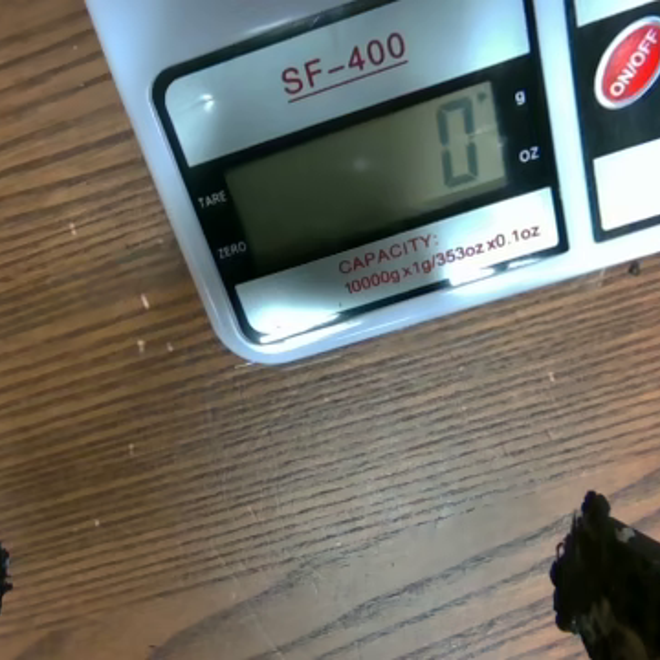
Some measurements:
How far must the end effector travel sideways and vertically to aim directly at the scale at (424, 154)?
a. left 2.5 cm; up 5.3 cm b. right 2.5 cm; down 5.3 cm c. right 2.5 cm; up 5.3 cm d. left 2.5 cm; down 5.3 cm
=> c
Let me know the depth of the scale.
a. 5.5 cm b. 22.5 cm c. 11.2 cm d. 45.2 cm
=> c
